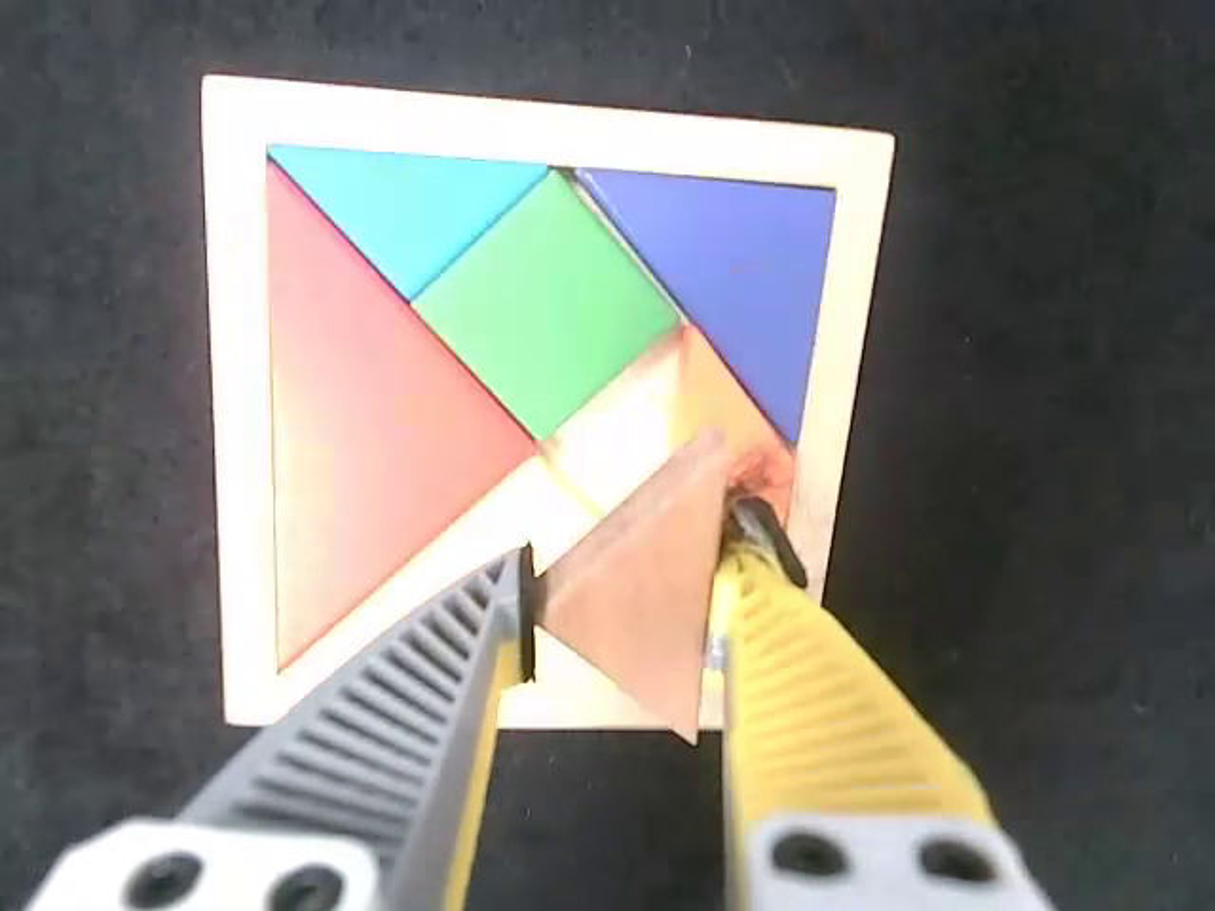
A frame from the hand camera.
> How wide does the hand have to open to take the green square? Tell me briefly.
Probably around 1.4 in.
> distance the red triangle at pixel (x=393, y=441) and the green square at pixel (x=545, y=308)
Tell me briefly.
Close to 1.5 in.
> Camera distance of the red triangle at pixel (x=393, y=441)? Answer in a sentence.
It's 6.4 in away.
